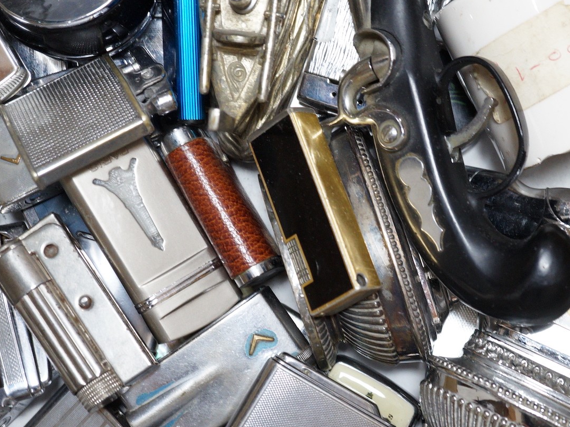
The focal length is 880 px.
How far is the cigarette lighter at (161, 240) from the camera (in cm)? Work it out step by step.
Endpoints: (102, 159), (203, 327)
True size ≈ 7.2 cm
Size in the image = √((203 − 102)² + (327 − 159)²) = 196 px
Depth = focal length × true size ÷ size in the image = 880 × 7.2 ÷ 196 = 32.3 cm
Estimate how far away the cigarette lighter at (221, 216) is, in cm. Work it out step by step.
Endpoints: (176, 127), (265, 281)
True size ≈ 6.5 cm
Size in the image = √((265 − 176)² + (281 − 127)²) = 178 px
Depth = focal length × true size ÷ size in the image = 880 × 6.5 ÷ 178 = 32.1 cm
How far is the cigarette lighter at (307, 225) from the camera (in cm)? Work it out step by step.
Endpoints: (277, 117), (349, 307)
True size ≈ 6.8 cm
Size in the image = √((349 − 277)² + (307 − 117)²) = 203 px
Depth = focal length × true size ÷ size in the image = 880 × 6.8 ÷ 203 = 29.5 cm
